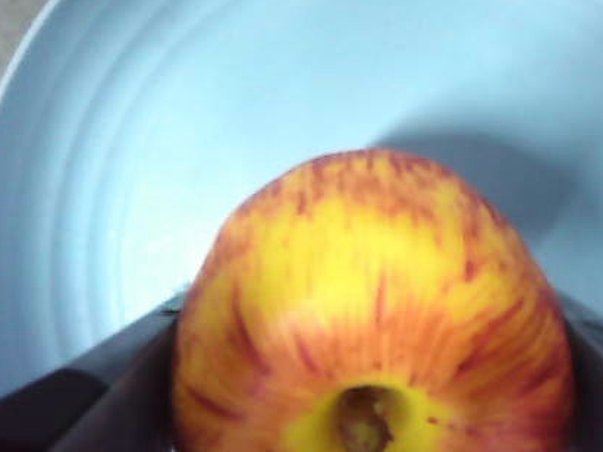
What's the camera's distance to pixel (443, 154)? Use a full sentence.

The distance between the lens and pixel (443, 154) is 0.150 meters.

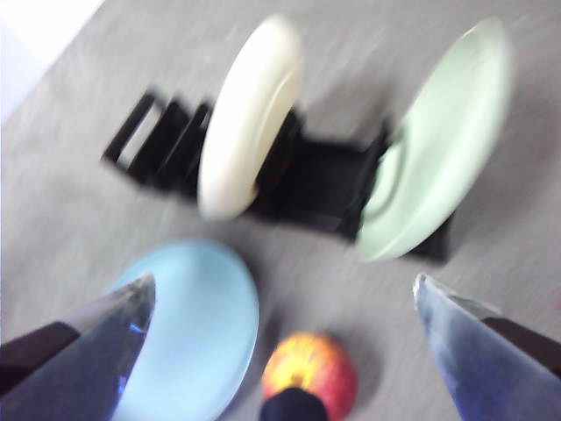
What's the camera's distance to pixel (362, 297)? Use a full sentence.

The distance between the lens and pixel (362, 297) is 0.374 meters.

